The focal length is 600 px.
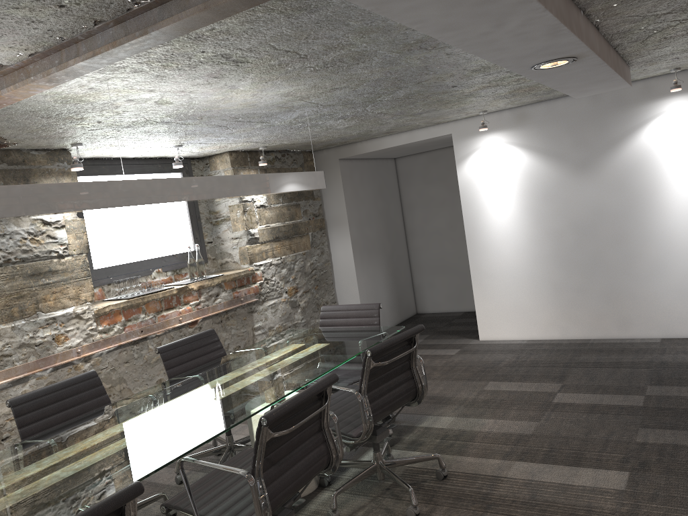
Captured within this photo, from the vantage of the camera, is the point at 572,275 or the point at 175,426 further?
the point at 572,275

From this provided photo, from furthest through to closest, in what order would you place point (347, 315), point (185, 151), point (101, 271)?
point (185, 151)
point (101, 271)
point (347, 315)

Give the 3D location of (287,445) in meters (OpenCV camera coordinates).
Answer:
(-0.21, 0.70, 2.23)

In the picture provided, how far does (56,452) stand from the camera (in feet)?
7.66

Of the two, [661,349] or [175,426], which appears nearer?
[175,426]

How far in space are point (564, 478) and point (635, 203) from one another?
288cm

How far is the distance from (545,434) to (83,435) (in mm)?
2499

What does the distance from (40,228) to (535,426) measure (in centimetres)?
331

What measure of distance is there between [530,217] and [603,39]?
2565 millimetres

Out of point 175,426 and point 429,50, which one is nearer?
point 175,426

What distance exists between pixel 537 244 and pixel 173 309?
128 inches

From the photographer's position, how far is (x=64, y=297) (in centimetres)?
388

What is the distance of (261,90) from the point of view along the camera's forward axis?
3089 millimetres

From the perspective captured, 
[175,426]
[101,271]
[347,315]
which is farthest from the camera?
[101,271]

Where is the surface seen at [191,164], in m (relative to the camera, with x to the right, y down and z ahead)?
(-1.39, -0.85, 5.45)

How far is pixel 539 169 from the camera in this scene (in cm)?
534

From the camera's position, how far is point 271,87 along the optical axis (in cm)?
306

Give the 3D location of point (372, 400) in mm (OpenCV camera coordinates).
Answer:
(136, 676, 2833)

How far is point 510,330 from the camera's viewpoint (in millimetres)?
5690

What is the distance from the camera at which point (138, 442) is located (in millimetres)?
2307

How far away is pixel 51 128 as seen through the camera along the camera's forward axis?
3246 mm

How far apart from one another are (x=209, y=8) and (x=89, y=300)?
9.71 ft

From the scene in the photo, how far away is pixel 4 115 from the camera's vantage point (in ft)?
9.15
